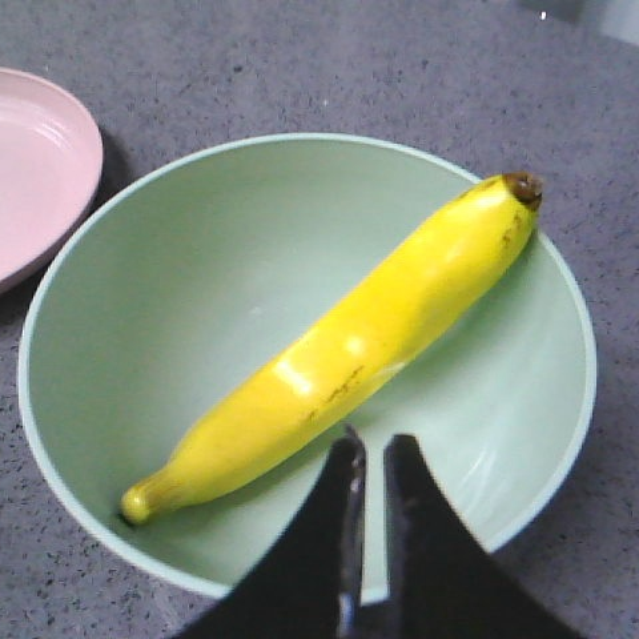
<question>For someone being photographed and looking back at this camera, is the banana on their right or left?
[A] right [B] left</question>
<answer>[B]</answer>
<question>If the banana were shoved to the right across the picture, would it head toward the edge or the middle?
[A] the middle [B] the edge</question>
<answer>[B]</answer>
